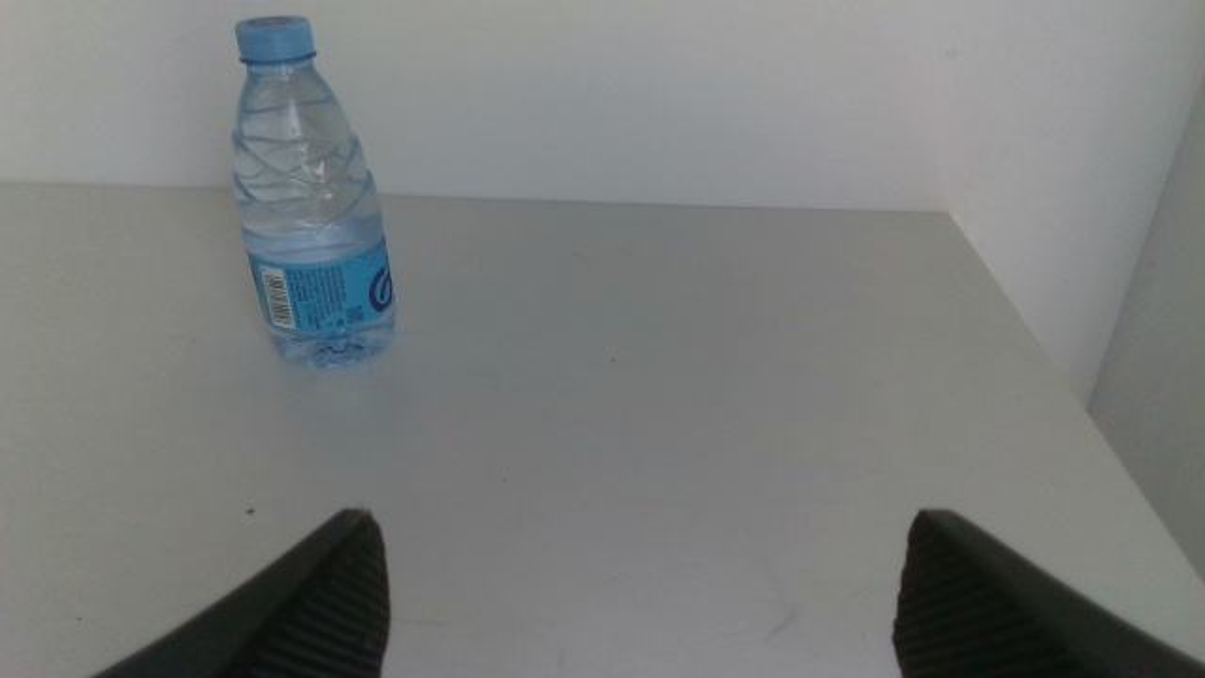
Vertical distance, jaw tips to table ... 14.2 cm
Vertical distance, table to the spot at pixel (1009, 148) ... 5.0 cm
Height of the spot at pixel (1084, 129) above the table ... 6.5 cm
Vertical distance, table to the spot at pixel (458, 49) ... 11.1 cm
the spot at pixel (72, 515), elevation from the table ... 0.0 cm
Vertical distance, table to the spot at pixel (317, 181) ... 9.6 cm
